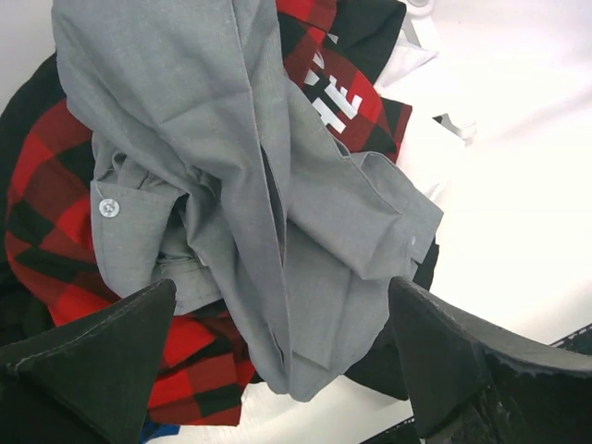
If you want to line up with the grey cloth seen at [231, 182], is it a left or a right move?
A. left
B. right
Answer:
A. left
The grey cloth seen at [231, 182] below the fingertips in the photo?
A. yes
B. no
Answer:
B. no
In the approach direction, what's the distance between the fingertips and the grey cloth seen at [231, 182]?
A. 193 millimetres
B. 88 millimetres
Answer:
B. 88 millimetres
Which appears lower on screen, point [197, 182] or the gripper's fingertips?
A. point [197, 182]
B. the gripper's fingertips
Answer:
B. the gripper's fingertips
